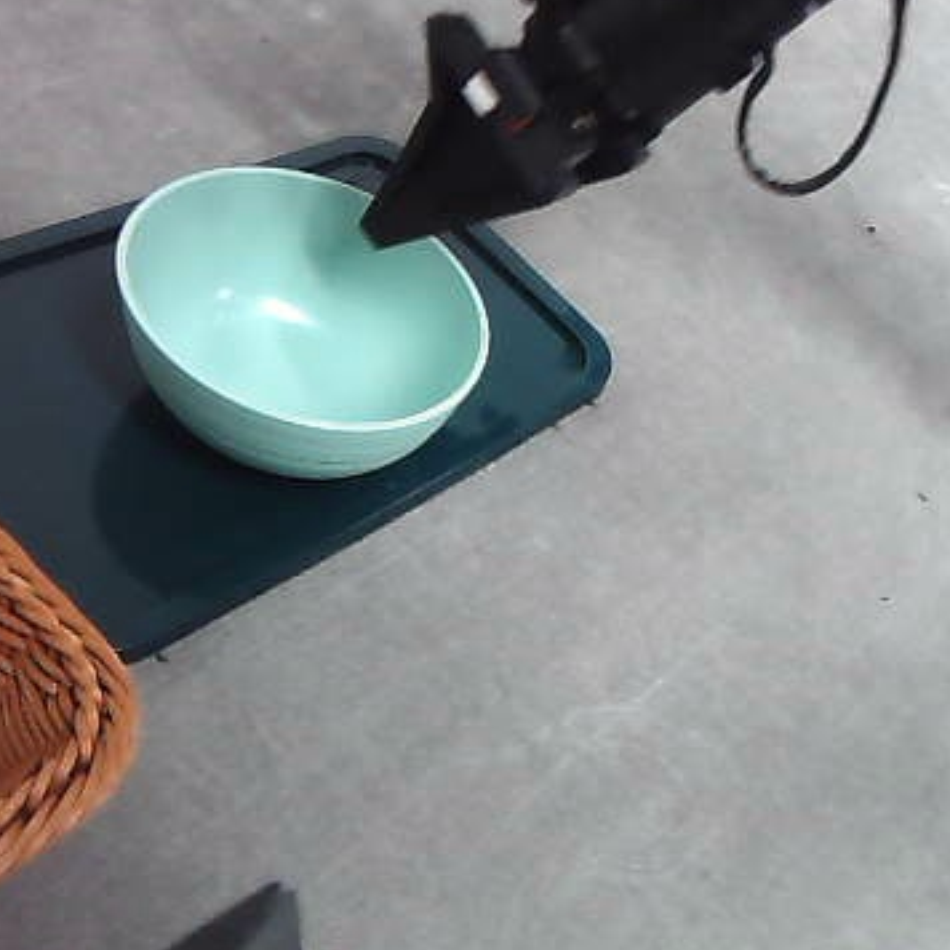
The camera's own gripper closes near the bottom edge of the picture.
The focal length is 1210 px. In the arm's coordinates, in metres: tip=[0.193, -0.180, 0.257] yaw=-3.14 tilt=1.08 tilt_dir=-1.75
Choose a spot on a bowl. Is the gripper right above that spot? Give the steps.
Bowl: at (302, 310)
Where the gripper would land: below the picture
Gap right in the picture ≈ -0.069 m
Gap up in the picture ≈ 0.336 m
Picture right, in the arm's axes = (cos(yaw), sin(yaw)) = (cos(-3.14), sin(-3.14)) = (-1.000, -0.002)
Picture up, in the arm's axes = (-sin(yaw), cos(yaw)) = (0.002, -1.000)
Move = gap right × picture right + gap up × picture up = -0.069 × (-1.000, -0.002) + 0.336 × (0.002, -1.000) = (0.070, -0.336) m
Target = tip + move = (0.193, -0.180) + (0.070, -0.336) = (0.263, -0.516) m
Distance to move = √(0.070² + (-0.336)²) = 0.343 m
Lined up (within 0.02 m)? 0.343 ≥ 0.02, so no
